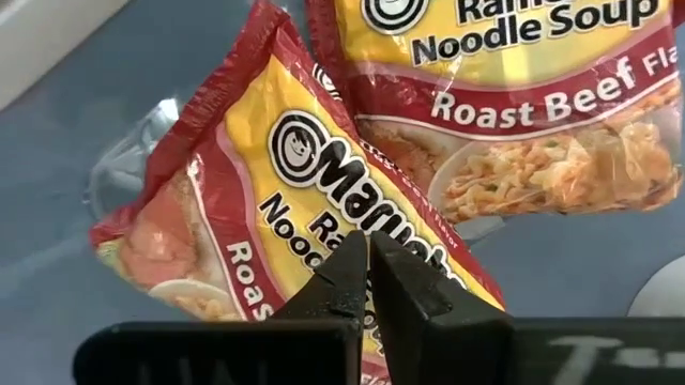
<question>Where along the depth axis is the point at (117,257), counting from the camera? Answer in mm. Roughly is fine. Leave out the unit.</question>
<answer>126</answer>
<question>At what distance from the camera does the point at (222,253) appear? Answer in mm. Roughly is fine. Leave out the unit.</question>
<answer>119</answer>
<question>Compute the depth of the point at (103,182) in camera coordinates. Answer in mm. Roughly is fine. Leave out the unit.</question>
<answer>159</answer>
<question>Measure the point at (301,140) to the point at (117,257), straight line. Answer in mm. Roughly is fine. Leave out the unit.</question>
<answer>81</answer>
<question>From where the camera is, is the point at (501,345) the more distant one compared to the point at (301,140)?</question>
<answer>No</answer>
<question>Where along the depth axis is the point at (621,172), counting from the camera? Answer in mm. Roughly is fine. Leave out the unit.</question>
<answer>114</answer>
<question>camera to the point at (457,142) distance pls
Answer in mm. Roughly is fine. Leave out the unit.</question>
<answer>122</answer>
<question>how far away is the point at (501,345) from the point at (621,172)
Answer in mm. Roughly is fine. Leave out the unit.</question>
<answer>110</answer>
